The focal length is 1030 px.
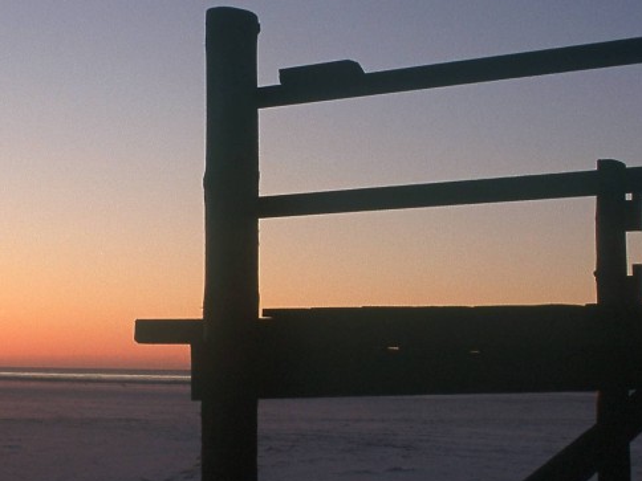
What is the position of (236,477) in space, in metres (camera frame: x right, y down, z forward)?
(-0.27, 0.78, 3.38)

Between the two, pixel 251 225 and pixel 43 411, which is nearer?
pixel 251 225

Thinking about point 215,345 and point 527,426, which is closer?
point 215,345

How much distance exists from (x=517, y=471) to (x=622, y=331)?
8.95 metres

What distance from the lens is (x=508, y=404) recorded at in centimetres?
2130

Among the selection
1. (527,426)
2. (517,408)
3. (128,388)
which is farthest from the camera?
(128,388)

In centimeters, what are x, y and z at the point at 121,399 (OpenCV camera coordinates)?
(-534, 430, 2822)

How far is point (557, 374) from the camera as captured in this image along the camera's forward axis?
314cm

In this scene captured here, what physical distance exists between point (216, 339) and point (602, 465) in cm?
233

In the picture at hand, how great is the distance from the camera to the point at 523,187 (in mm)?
2977

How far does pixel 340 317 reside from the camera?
11.2 feet

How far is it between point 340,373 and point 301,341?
17cm

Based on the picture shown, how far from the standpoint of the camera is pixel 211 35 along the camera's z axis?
3.45 meters

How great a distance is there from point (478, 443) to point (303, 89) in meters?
11.8

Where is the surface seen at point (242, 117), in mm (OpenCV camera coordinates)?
(-253, -400, 3405)

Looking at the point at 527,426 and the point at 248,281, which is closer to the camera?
the point at 248,281

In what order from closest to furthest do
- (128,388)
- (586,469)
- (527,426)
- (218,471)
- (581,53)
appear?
(581,53)
(218,471)
(586,469)
(527,426)
(128,388)

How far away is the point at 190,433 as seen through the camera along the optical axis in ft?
54.3

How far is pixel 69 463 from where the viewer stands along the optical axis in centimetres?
1236

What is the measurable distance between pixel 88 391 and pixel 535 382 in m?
32.3

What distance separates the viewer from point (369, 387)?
11.2 feet

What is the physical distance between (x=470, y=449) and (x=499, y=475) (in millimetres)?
2495

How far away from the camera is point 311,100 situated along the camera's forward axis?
10.8 ft
